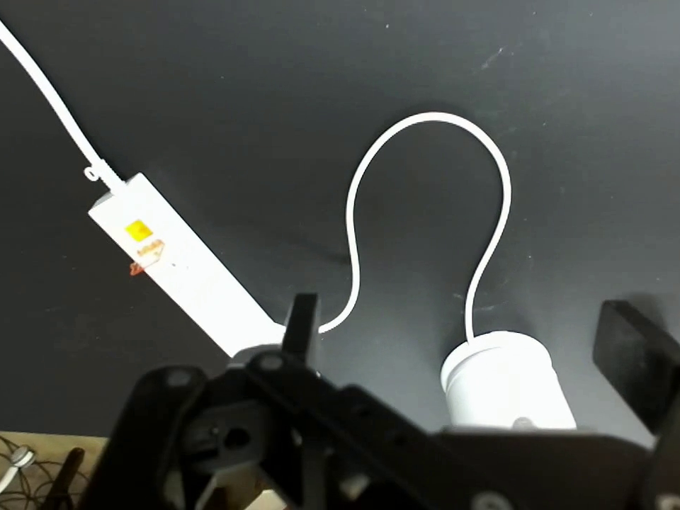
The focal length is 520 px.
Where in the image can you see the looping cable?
[432, 117]

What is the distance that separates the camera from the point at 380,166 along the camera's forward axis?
497mm

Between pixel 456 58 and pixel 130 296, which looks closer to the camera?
pixel 456 58

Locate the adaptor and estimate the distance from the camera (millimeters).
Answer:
(188, 272), 528 millimeters

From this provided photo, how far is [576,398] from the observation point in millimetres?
674

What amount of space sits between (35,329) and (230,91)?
383 mm

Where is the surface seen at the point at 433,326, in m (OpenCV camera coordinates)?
(0.110, 0.084, 0.610)

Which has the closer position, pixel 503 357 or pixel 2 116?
pixel 2 116

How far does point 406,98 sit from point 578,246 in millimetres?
248

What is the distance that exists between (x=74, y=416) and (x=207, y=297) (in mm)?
319

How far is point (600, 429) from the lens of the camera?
70.9 cm

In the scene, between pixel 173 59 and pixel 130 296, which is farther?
pixel 130 296

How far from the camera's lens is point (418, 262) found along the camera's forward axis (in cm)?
55.8

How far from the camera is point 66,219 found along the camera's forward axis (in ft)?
1.771

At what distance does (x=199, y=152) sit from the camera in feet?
1.623

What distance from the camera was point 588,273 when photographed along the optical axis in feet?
1.836

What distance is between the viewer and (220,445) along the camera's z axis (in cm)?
11.4

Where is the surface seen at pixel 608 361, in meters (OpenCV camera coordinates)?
(0.080, 0.032, 0.151)

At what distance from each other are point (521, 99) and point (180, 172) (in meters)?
0.324
